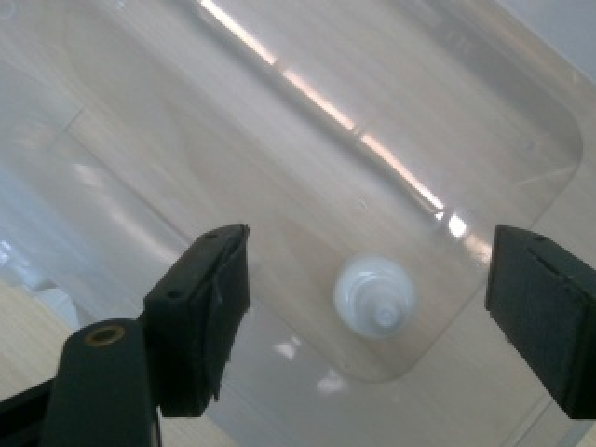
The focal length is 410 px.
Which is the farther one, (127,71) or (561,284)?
(127,71)

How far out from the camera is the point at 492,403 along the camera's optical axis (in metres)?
0.195

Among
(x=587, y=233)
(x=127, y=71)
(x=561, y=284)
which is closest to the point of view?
(x=561, y=284)

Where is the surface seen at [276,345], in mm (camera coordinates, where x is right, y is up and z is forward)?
(-10, -61, 205)

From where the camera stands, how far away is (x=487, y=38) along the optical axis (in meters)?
0.198

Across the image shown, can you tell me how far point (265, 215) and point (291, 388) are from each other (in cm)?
8.8

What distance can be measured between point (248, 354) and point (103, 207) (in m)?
0.105

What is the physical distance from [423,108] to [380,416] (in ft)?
0.513

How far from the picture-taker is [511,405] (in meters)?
0.194

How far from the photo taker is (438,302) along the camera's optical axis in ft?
0.650

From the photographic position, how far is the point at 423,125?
20.0 cm

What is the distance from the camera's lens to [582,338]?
0.220 ft

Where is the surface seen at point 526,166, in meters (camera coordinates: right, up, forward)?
(0.115, 0.029, 0.195)

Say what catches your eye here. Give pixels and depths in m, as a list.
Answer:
- box floor [218,157]: 0.209 m
- small white bottle [375,297]: 0.189 m

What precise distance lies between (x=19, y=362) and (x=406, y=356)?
7.75 inches

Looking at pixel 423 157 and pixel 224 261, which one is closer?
pixel 224 261

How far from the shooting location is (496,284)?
0.103 meters

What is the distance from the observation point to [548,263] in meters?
0.078
